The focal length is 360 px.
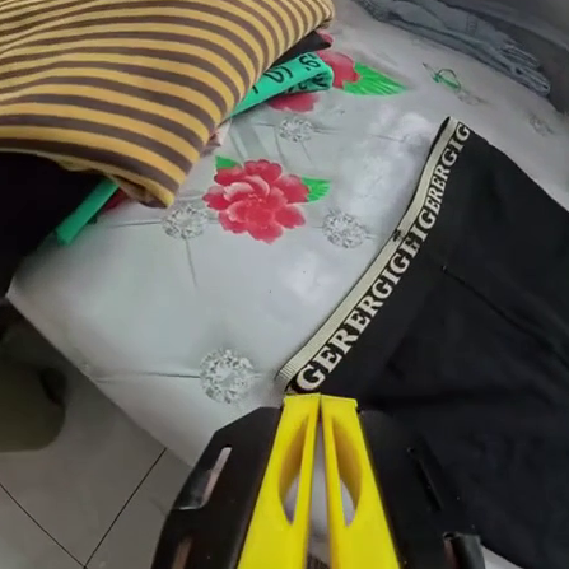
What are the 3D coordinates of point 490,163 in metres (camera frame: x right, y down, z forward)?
(0.191, -0.129, 0.312)

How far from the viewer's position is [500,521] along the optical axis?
17.7cm

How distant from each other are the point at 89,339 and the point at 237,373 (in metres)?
0.10

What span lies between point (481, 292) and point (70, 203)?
0.954ft

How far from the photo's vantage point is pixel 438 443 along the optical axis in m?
0.20

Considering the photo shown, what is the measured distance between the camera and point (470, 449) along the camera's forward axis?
0.20 metres

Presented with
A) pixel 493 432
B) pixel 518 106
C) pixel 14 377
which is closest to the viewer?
pixel 493 432

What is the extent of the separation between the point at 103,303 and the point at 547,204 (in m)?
0.40

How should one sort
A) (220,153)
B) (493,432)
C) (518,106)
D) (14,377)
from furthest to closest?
(14,377), (518,106), (220,153), (493,432)

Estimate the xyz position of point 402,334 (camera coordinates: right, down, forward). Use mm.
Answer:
(78, 31, 229)

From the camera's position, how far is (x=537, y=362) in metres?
0.23

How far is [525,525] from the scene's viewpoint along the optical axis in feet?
0.58

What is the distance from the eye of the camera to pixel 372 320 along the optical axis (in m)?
0.23

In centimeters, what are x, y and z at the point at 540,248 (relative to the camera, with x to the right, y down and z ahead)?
(22.8, -4.8, 28.1)

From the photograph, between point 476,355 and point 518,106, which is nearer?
point 476,355

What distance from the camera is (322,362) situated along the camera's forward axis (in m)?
0.21

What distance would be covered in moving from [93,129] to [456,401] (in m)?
0.27

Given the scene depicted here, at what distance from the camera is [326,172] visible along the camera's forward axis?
11.25 inches

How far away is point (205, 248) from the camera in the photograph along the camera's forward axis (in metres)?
0.24

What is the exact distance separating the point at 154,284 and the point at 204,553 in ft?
0.62

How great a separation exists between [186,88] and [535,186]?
1.081ft

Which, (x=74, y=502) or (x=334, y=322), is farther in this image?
(x=74, y=502)

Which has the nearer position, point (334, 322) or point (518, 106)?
point (334, 322)
